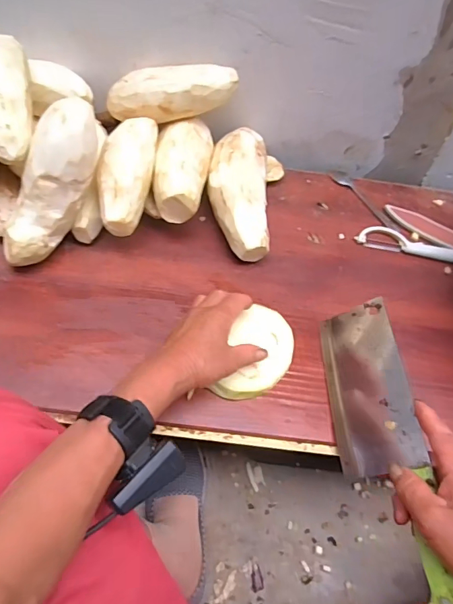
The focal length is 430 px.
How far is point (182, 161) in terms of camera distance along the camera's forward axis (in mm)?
495

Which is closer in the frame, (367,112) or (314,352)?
(314,352)

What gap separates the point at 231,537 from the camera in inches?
25.20

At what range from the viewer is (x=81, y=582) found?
0.328 metres

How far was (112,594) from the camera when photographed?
13.67 inches

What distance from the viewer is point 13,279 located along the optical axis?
479mm

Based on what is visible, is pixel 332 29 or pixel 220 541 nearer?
pixel 332 29

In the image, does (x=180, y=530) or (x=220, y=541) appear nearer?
(x=180, y=530)

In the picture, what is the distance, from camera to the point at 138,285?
0.506 m

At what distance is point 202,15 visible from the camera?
496 millimetres

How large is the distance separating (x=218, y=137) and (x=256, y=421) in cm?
37.7

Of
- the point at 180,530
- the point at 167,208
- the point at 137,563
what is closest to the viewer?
the point at 137,563

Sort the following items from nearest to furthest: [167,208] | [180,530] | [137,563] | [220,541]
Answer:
[137,563] → [167,208] → [180,530] → [220,541]

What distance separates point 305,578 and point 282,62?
2.294 ft

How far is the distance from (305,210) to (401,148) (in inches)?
7.11

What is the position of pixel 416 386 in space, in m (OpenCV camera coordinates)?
(0.214, 0.097, 0.515)

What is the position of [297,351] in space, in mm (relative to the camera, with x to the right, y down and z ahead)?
(80, 56, 501)

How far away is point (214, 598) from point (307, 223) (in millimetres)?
533

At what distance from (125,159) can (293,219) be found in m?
0.243

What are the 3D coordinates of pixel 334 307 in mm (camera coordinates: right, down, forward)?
(128, 6, 530)

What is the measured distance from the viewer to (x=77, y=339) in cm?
46.3

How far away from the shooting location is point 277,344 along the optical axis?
0.490m

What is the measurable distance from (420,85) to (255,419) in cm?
47.1
